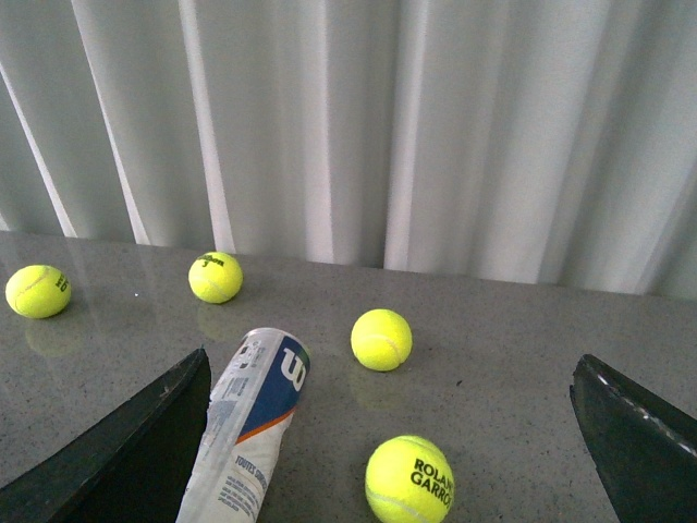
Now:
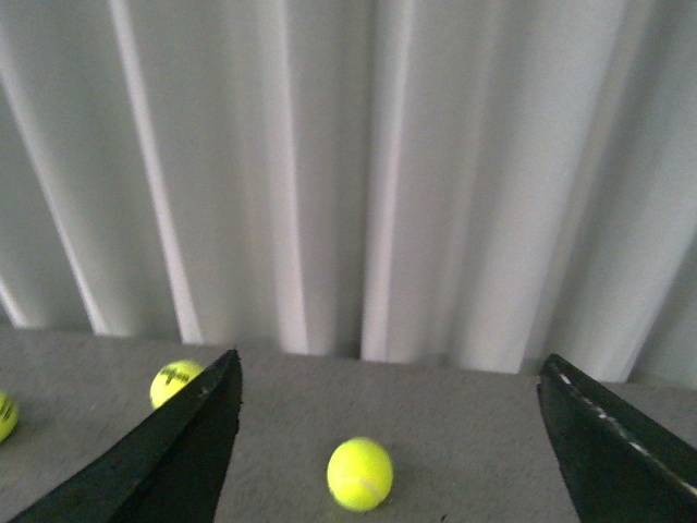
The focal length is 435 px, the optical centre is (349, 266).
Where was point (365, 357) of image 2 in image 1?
[387, 266]
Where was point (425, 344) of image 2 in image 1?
[445, 255]
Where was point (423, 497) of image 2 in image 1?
[440, 367]
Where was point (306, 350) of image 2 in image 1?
[332, 259]
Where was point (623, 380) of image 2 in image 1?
[640, 293]
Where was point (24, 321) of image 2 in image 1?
[74, 232]
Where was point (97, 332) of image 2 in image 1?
[139, 242]
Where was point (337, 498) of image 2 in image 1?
[359, 358]
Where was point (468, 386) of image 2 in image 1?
[487, 291]
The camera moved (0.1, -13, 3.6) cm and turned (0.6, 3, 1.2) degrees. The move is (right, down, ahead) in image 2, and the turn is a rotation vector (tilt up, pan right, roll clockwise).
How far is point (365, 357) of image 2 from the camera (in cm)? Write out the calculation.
Same point in image 1: (387, 266)
Lens distortion: small
Without the rotation = (387, 266) rotated by (-0.6, -3, -1.2) degrees = (364, 270)
Disparity in y = 270 - 357 = -87 px
Pixels from centre = 270 - 266 = 4 px
Depth = (focal length * move down - pixels from centre * move ahead) / disparity = (435 * (-13) - 4 * 3.6) / (-87) = (-5655 - 14.4) / (-87) = -5669.4 / (-87) = 65.2 cm
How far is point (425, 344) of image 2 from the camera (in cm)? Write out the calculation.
Same point in image 1: (445, 255)
Lens distortion: small
Without the rotation = (445, 255) rotated by (-0.6, -3, -1.2) degrees = (421, 258)
Disparity in y = 258 - 344 = -86 px
Pixels from centre = 258 - 266 = -8 px
Depth = (focal length * move down - pixels from centre * move ahead) / disparity = (435 * (-13) - (-8) * 3.6) / (-86) = (-5655 - (-28.8)) / (-86) = -5626.2 / (-86) = 65.4 cm
